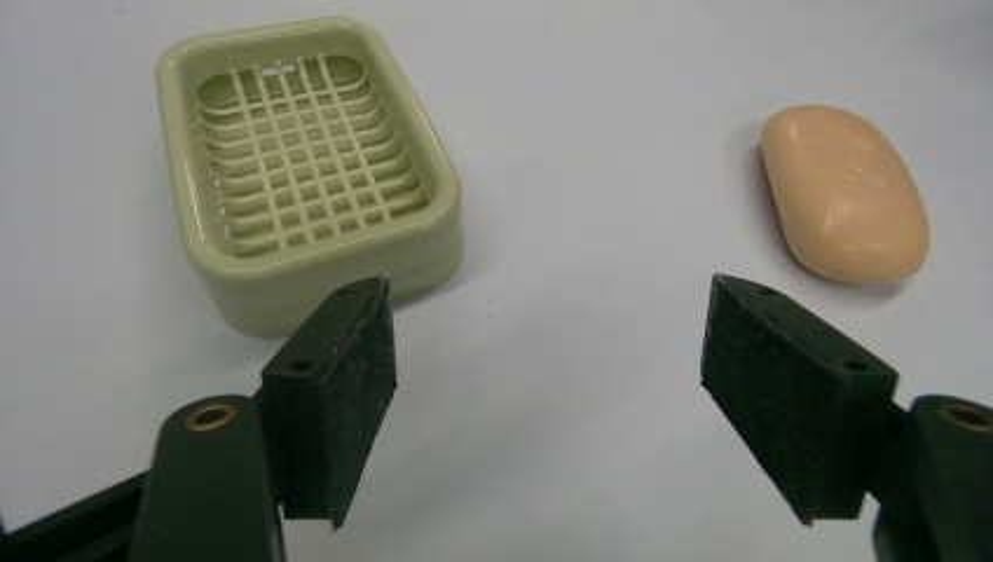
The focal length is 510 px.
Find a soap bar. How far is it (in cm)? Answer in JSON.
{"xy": [848, 204], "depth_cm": 18.7}
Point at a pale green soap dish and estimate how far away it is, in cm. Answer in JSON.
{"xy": [319, 190], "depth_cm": 17.6}
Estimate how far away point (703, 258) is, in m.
0.20
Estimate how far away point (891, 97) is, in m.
0.27
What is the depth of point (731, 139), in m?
0.24
